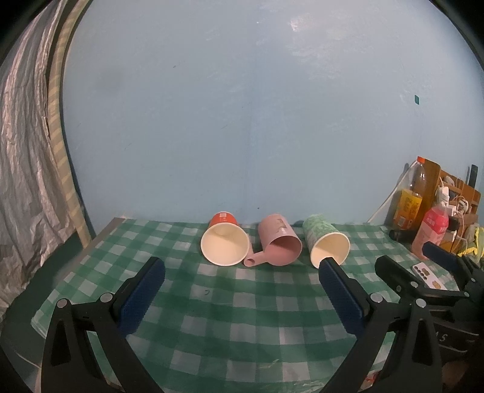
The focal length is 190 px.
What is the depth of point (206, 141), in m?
0.400
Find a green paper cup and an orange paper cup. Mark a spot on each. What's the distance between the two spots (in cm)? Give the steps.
Green paper cup: at (328, 245), depth ≈ 37.4 cm
Orange paper cup: at (226, 243), depth ≈ 35.8 cm
Offset in the image plane ≈ 22.4 cm
Depth offset = 37.4 − 35.8 = 1.6 cm
Total distance = √(offset in the image plane² + depth offset²) = √(22.4² + 1.6²) = 22.5 cm
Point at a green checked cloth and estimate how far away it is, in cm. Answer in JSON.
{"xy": [263, 328], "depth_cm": 22.2}
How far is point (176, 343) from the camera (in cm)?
18.5
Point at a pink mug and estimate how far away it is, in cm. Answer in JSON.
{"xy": [281, 245], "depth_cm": 37.1}
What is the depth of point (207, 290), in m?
0.282
